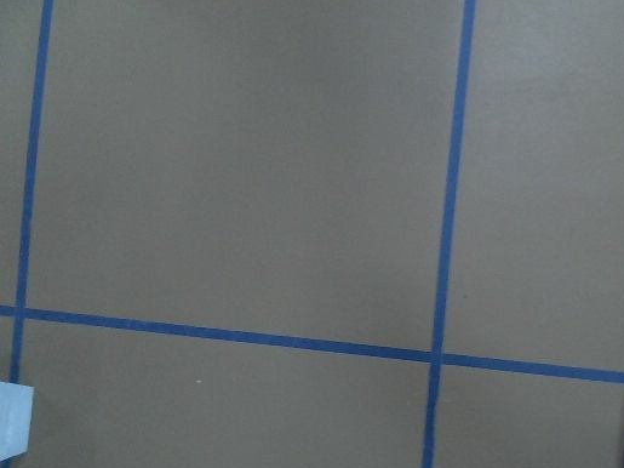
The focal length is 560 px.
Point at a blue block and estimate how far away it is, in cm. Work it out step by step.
Position in the image: (12, 421)
Edges: (16, 384), (16, 456)
Apparent size = 456 − 384 = 72 px
Real size ≈ 6.4 cm
Distance = focal length × real size / apparent size = 560 × 6.4 / 72 = 49.8 cm
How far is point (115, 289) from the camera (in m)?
0.52
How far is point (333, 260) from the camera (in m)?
0.51
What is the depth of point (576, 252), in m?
0.49
